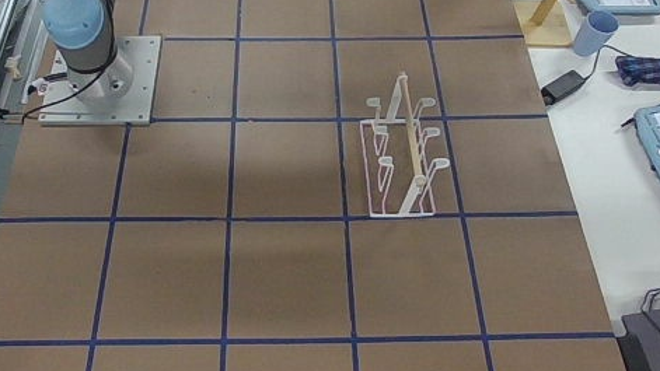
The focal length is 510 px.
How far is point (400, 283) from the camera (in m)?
0.997
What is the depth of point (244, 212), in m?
1.068
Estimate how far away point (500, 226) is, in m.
1.051
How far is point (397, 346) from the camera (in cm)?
93.8
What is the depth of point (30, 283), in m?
1.001
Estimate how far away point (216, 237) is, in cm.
104.4
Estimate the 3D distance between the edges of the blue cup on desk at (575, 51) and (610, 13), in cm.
12.2
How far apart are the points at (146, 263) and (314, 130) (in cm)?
45.7
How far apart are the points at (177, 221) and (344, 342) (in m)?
0.405
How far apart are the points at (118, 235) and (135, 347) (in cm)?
22.4
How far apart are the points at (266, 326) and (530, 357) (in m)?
0.479
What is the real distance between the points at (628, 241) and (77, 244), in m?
1.163
